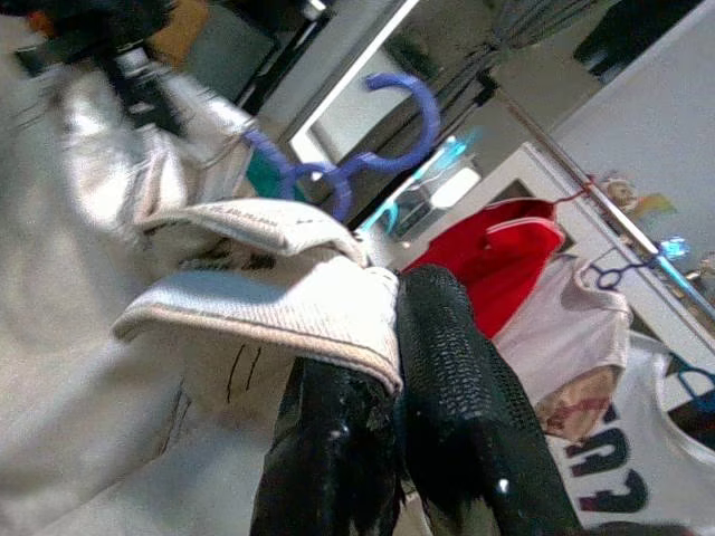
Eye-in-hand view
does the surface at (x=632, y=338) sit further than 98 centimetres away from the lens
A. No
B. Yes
A
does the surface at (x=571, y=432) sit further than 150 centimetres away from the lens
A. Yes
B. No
B
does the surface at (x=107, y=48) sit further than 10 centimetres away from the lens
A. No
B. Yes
B
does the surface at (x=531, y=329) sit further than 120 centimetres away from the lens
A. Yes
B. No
B
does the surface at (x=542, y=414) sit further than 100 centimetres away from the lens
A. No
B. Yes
A
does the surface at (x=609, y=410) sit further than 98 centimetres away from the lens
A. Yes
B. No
B
